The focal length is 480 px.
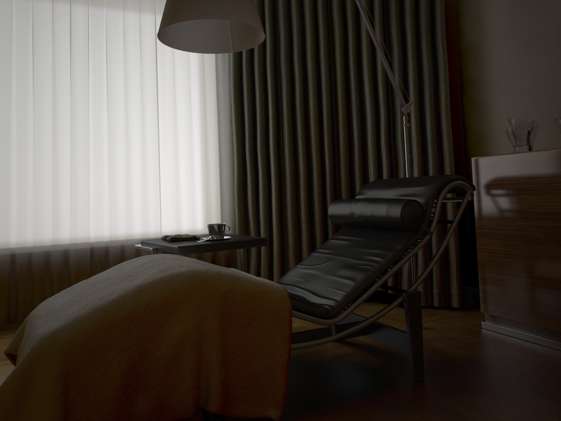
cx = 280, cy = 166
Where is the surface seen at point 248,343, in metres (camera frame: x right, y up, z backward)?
(-0.10, -0.57, -1.58)

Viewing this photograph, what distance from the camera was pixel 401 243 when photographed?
1953 mm

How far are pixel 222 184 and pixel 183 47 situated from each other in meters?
1.46

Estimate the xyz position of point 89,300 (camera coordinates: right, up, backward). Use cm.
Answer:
(-61, -42, -153)

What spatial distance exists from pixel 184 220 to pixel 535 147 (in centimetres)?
227

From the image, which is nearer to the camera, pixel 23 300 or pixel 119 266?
pixel 119 266

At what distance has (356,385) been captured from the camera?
1.85 metres

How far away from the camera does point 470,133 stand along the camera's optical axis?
10.3 feet

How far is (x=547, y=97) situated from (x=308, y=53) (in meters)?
1.49

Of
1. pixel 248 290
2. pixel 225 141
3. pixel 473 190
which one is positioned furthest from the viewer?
pixel 225 141

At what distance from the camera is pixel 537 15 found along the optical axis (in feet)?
8.88

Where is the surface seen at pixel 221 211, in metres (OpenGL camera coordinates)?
(-0.42, -0.32, -3.48)

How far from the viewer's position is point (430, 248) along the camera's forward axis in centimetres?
305

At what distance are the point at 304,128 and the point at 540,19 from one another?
1530 millimetres

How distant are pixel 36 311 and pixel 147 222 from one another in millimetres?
1537

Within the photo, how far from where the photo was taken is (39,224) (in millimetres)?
2974

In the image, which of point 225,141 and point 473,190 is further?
point 225,141

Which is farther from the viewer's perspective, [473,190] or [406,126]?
[406,126]

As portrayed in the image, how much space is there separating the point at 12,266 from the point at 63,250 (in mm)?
291

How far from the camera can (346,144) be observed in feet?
10.7

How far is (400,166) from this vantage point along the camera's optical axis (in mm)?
3105

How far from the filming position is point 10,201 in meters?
2.94

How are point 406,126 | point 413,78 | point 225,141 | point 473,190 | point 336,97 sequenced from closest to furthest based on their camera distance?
1. point 473,190
2. point 406,126
3. point 413,78
4. point 336,97
5. point 225,141
